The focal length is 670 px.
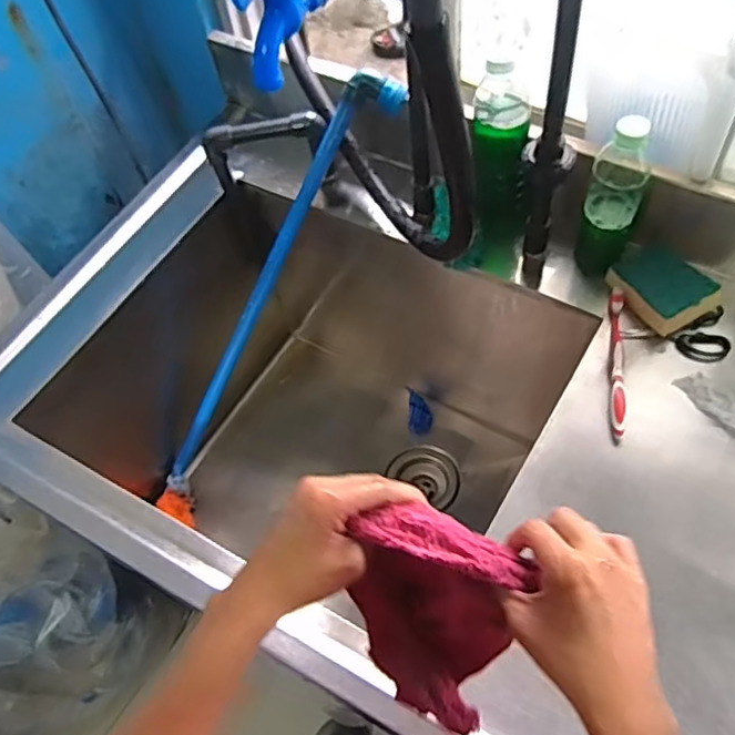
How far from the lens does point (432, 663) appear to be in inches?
18.01

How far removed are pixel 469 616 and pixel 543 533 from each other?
0.291 ft

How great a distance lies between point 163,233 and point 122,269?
69 millimetres

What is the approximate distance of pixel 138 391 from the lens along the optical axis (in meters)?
0.971

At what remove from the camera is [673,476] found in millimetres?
635

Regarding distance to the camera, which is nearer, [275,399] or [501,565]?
[501,565]

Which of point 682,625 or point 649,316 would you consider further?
point 649,316

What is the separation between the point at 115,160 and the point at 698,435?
2.960ft

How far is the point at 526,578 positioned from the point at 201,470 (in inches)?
30.56

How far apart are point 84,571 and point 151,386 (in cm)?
26.9

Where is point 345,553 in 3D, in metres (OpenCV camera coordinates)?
(-0.013, 0.121, 0.424)

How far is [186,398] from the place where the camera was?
1.011 metres

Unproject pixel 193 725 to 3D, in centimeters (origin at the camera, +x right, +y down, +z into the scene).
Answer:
(-10.8, 22.4, 40.5)

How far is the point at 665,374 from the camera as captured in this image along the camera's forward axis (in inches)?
27.43

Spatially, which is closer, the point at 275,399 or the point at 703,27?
the point at 703,27

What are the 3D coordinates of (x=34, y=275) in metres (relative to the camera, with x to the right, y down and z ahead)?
(-0.452, -0.121, 0.956)

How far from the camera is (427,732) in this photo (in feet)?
1.734

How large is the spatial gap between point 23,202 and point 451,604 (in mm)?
832

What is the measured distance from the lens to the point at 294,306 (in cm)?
115.2

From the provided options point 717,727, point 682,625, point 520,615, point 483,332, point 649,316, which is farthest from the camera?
point 483,332

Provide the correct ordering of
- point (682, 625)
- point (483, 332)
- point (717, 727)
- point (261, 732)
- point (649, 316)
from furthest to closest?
point (261, 732)
point (483, 332)
point (649, 316)
point (682, 625)
point (717, 727)

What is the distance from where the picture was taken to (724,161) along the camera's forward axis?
76.4cm

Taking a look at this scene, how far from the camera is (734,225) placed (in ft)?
2.433
